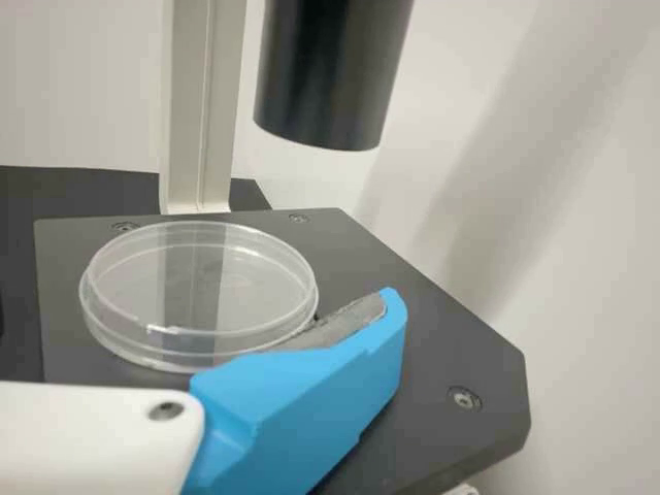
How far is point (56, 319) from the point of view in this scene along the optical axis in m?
0.163

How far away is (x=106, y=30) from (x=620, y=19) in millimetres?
671

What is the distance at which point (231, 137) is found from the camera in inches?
11.22

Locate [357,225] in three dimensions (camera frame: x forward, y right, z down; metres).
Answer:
(0.287, 0.017, -0.013)

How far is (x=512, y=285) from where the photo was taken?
255 millimetres

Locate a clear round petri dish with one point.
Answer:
(197, 291)

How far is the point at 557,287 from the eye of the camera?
0.230 m

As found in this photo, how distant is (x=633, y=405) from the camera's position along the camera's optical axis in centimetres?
19.8

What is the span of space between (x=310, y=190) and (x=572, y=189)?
13.03 inches

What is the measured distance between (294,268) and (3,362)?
0.314 meters

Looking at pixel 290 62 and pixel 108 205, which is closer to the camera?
pixel 290 62

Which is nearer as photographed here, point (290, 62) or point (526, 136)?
point (290, 62)

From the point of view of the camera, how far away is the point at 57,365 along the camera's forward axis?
144 mm

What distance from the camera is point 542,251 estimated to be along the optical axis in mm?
237

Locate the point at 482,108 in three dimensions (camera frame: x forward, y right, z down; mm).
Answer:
(275, 92, -84)

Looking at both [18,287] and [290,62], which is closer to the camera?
[290,62]

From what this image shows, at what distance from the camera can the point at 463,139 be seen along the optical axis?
0.290 m

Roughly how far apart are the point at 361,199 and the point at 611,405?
0.842 feet
